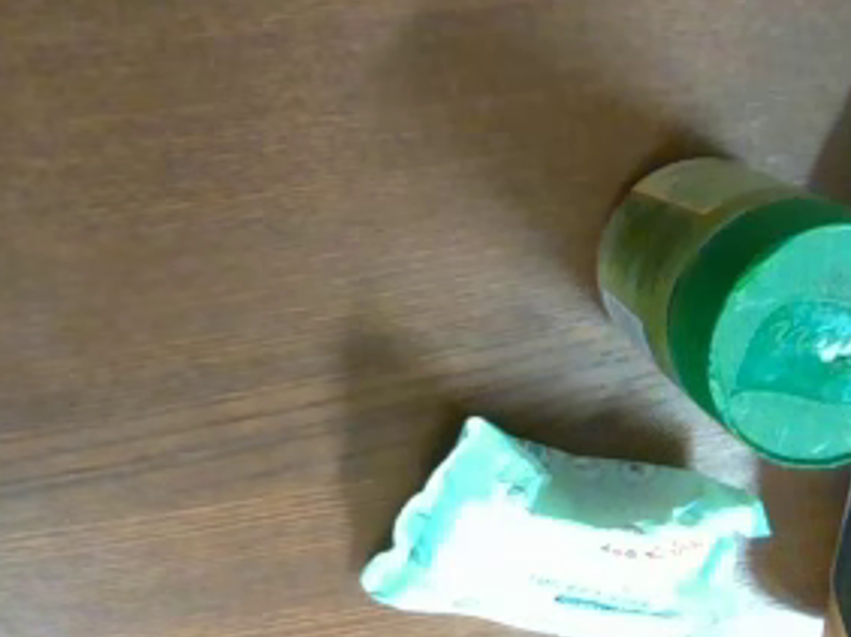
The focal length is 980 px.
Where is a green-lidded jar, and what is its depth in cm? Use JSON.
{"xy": [777, 300], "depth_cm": 23.9}
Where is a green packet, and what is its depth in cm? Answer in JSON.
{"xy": [571, 544], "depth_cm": 30.0}
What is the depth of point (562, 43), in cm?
30.4
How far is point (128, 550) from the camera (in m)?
0.328
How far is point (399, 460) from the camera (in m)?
0.330
